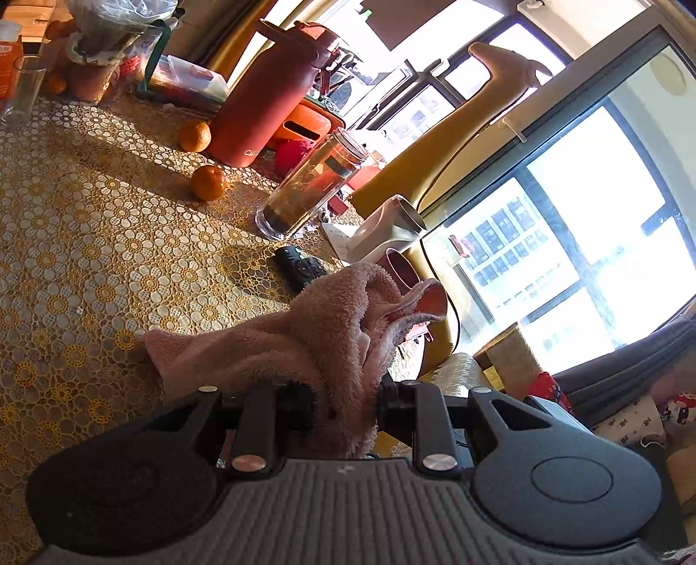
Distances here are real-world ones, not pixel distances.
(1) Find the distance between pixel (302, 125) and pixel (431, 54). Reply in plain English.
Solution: Taking depth into account, pixel (302, 125) and pixel (431, 54) are 237.4 centimetres apart.
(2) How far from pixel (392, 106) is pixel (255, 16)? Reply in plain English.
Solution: Straight-line distance, pixel (255, 16) to pixel (392, 106): 180.6 centimetres.
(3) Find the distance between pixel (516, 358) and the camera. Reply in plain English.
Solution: From where the picture was taken, pixel (516, 358) is about 93.2 centimetres away.
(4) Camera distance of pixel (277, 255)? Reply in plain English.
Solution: Relative to the camera, pixel (277, 255) sits at a depth of 43.0 centimetres.
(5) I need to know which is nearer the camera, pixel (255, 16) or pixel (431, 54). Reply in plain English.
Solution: Of pixel (255, 16) and pixel (431, 54), the shallower in depth is pixel (255, 16).
